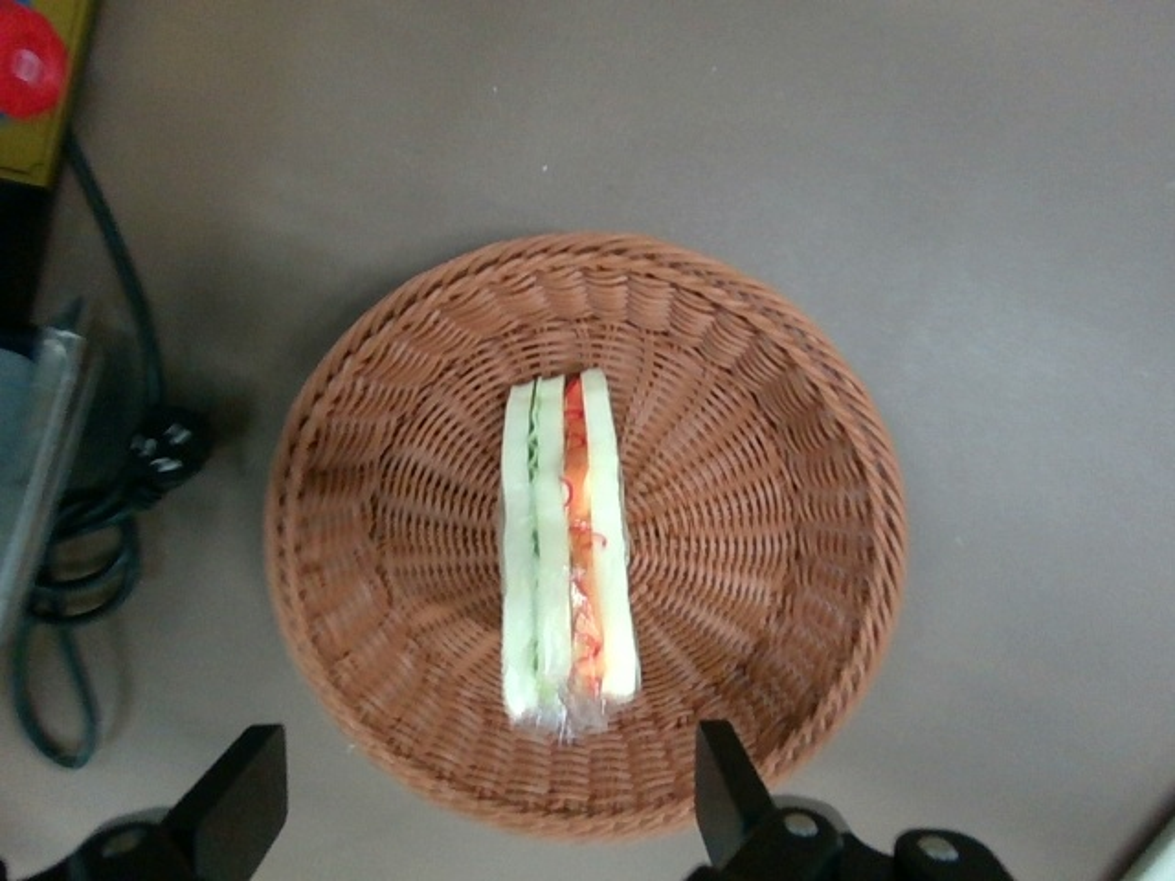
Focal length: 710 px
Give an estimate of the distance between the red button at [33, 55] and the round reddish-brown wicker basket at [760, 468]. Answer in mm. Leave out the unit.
345
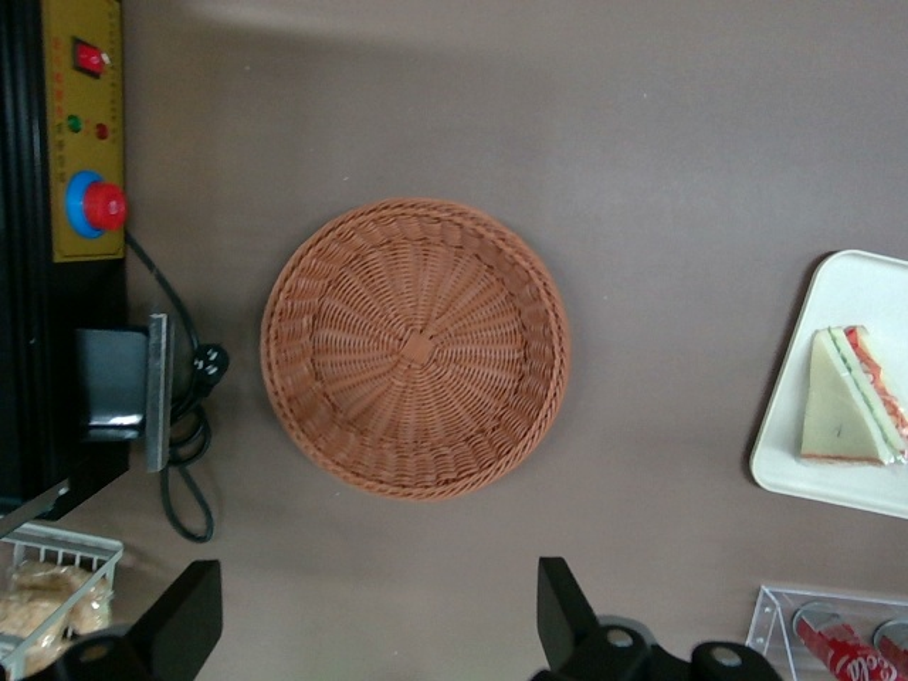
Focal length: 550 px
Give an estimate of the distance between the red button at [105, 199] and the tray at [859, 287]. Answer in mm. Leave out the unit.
718
